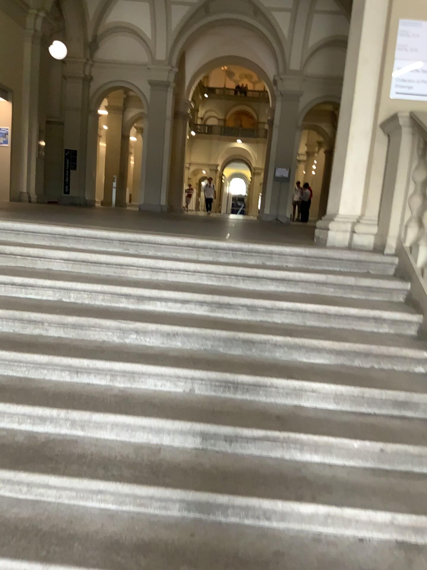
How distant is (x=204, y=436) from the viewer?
7.28 feet

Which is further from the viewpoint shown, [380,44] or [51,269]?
[380,44]

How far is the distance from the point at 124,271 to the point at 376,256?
194cm

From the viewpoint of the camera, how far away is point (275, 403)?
242cm

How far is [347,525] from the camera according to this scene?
1.87 metres

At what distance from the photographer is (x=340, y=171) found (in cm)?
418

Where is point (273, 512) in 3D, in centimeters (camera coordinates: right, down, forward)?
(24, 92, 188)

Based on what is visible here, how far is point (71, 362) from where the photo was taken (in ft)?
8.33

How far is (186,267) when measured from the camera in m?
3.34

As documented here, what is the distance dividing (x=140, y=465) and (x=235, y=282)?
1503 mm

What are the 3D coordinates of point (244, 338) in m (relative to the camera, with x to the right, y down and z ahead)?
(0.19, 0.35, 2.83)

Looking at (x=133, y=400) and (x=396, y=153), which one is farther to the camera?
(x=396, y=153)

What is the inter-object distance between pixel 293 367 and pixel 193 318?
2.23 ft

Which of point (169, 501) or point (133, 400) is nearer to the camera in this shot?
point (169, 501)

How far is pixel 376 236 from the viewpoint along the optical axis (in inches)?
152

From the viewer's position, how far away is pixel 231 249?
11.6 ft

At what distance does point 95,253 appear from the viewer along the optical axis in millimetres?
3408

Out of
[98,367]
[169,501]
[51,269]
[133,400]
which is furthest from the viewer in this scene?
[51,269]

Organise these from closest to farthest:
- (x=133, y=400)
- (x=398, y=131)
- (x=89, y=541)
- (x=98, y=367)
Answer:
(x=89, y=541), (x=133, y=400), (x=98, y=367), (x=398, y=131)

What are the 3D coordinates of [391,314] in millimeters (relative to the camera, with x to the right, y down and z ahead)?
(1134, 223, 3014)

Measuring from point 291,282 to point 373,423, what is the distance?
46.7 inches

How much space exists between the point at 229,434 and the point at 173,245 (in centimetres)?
164

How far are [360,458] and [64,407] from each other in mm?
1401
